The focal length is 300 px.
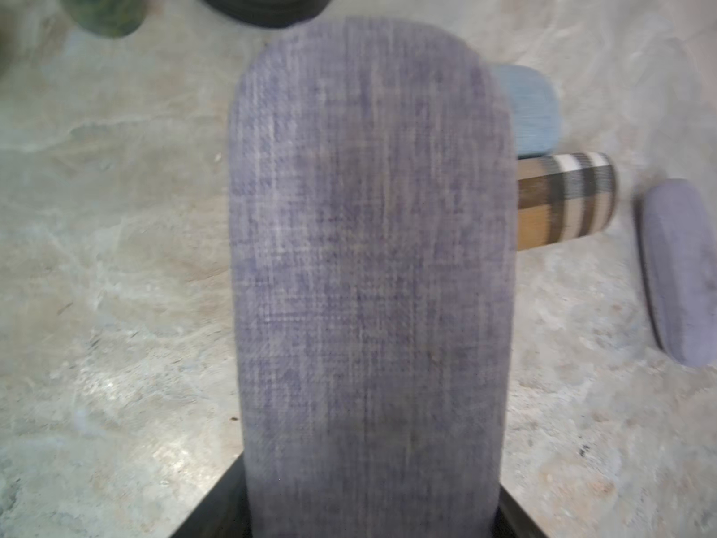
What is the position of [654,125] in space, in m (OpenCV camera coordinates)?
(0.293, -0.132, 0.301)

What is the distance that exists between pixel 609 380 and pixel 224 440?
312mm

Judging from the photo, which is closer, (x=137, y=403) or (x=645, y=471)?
(x=137, y=403)

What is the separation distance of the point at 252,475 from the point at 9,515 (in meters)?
0.174

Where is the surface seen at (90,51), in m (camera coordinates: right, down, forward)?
(-0.141, -0.107, 0.163)

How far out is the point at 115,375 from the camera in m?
0.154

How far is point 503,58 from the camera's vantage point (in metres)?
0.248

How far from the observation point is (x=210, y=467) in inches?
6.41

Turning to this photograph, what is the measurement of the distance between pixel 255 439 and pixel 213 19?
218mm

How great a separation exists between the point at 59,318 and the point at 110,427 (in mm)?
57

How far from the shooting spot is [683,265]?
25.4cm

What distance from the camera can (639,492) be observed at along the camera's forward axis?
262 millimetres

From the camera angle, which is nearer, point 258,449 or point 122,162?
point 258,449

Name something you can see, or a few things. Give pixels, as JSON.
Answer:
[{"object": "grey-purple case", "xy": [369, 279]}]

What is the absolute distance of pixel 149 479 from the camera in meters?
0.154

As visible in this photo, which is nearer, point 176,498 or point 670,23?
point 176,498

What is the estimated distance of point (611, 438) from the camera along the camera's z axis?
25.6 centimetres

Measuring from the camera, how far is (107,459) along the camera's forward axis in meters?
0.150
